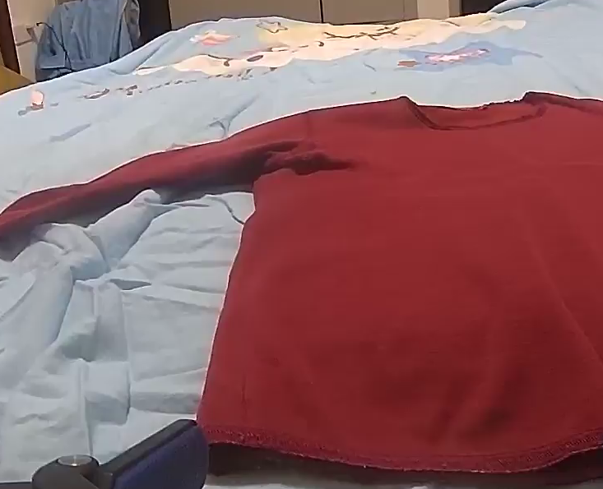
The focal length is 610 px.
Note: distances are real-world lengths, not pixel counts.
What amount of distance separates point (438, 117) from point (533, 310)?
1.243ft

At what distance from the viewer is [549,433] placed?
24.7 centimetres

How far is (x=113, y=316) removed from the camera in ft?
1.117

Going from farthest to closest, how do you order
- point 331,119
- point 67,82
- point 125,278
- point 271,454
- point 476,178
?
1. point 67,82
2. point 331,119
3. point 476,178
4. point 125,278
5. point 271,454

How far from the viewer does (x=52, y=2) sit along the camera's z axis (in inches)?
108.22

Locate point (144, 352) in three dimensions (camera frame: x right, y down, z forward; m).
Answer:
(-0.087, 0.058, 0.328)

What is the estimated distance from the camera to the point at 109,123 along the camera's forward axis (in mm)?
884

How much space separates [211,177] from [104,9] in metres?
2.552

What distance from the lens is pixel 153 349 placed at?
32.8cm

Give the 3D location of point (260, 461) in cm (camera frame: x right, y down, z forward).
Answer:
(-1.9, 9.1, 25.0)

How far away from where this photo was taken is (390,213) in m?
0.424

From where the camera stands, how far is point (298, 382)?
280 mm

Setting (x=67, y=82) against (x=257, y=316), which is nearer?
(x=257, y=316)

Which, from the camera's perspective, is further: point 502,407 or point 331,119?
point 331,119

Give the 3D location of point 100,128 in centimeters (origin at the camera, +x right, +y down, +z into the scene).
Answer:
(-29.4, -16.7, 85.2)

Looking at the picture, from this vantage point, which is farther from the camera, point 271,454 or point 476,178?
point 476,178

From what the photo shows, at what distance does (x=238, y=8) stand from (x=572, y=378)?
3083 mm

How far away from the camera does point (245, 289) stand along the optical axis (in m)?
0.346

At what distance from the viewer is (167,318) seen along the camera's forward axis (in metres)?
0.347

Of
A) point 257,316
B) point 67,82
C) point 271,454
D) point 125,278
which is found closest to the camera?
point 271,454

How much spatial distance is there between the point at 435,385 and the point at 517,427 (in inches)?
1.72

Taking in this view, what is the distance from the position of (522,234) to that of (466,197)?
0.081 metres

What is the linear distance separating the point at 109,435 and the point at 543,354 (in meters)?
0.208
